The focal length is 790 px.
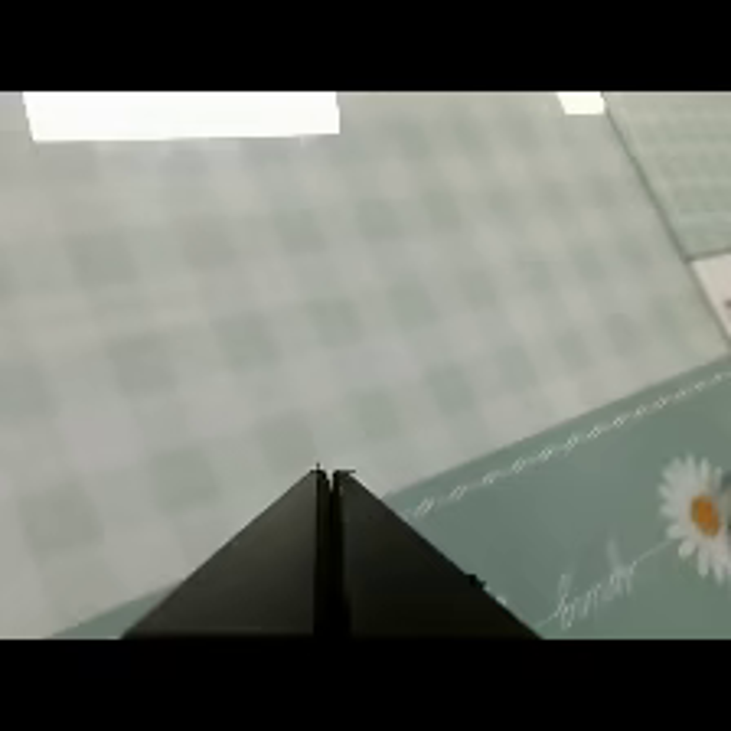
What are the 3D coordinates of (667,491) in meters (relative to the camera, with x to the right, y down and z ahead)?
(0.287, 0.100, 0.689)

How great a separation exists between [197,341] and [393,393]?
15.1 cm

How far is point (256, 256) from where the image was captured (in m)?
0.55

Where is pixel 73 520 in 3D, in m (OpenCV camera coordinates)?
(-0.148, 0.079, 0.435)

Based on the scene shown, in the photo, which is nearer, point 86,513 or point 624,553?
point 86,513

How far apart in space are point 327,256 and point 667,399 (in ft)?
1.20

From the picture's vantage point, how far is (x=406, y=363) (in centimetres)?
59.2

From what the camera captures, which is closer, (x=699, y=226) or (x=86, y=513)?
(x=86, y=513)

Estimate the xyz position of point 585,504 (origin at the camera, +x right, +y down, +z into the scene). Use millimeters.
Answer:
(199, 102, 635)

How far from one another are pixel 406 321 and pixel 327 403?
105mm

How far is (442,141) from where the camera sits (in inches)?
27.32

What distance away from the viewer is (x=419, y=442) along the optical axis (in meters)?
0.57

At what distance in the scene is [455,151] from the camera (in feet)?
2.29

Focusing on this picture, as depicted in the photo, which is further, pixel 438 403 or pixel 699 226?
pixel 699 226

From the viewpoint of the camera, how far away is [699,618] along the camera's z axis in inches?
25.81

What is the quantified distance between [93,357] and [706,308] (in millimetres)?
634

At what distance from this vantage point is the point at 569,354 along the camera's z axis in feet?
2.25

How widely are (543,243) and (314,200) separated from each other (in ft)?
0.78

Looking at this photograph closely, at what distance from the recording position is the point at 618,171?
2.679 ft

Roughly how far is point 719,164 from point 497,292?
0.44 m

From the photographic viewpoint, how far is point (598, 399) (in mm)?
686
